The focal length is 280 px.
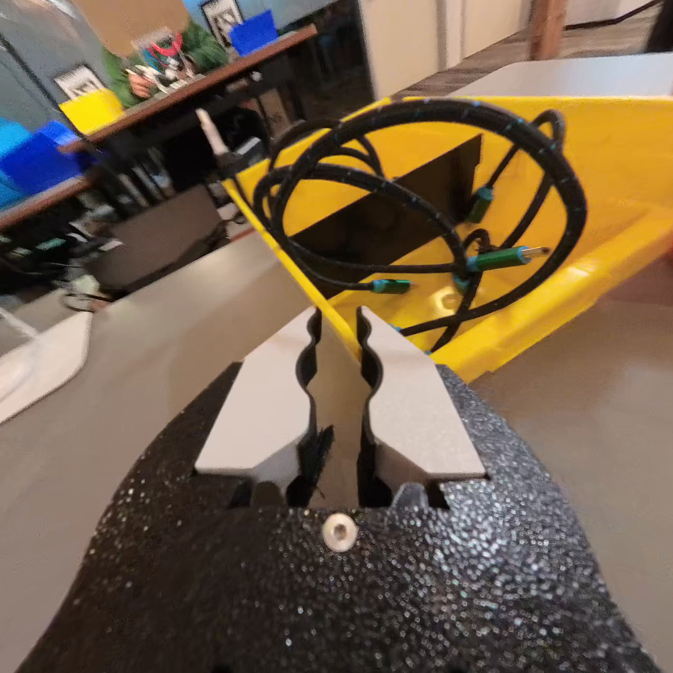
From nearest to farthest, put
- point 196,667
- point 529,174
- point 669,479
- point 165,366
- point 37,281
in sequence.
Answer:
point 196,667 → point 669,479 → point 529,174 → point 165,366 → point 37,281

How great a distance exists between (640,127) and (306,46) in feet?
13.41

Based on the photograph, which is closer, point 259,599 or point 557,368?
point 259,599

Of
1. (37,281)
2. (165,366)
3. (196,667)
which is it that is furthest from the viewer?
(37,281)

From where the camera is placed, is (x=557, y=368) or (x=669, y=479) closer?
(x=669, y=479)

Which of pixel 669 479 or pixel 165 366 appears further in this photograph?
pixel 165 366

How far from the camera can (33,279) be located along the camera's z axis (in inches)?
72.77

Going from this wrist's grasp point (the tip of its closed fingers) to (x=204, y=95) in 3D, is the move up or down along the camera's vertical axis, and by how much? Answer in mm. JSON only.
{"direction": "up", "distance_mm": 1099}

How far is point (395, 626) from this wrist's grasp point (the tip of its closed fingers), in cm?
12.6

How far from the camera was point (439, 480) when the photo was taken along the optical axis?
0.204ft

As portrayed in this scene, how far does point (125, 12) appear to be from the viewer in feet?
3.39

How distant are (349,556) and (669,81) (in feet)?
2.09

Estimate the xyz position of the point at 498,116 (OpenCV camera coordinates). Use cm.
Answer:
(4.9, -6.6, 8.5)

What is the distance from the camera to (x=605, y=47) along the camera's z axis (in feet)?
7.88

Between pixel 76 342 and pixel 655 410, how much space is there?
0.57m

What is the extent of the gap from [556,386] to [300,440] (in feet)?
0.57

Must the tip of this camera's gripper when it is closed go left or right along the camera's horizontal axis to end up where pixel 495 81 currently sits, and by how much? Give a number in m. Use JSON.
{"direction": "right", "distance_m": 0.313}

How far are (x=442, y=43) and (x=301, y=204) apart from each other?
15.459 feet

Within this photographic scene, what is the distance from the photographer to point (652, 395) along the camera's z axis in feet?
0.50

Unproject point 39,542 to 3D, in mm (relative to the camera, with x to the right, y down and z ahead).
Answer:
(-221, 154, 211)

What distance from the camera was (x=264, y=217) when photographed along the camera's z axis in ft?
0.59

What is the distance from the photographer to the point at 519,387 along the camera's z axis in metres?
0.18

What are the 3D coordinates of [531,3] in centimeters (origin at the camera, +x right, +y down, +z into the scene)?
(237.6, -405.4, 343.9)

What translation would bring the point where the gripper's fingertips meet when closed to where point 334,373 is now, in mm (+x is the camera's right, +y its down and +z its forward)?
(-2, 45, 76)

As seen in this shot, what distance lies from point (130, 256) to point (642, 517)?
670 millimetres

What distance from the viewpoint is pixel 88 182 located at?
50.54 inches

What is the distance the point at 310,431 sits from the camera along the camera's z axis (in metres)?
0.07
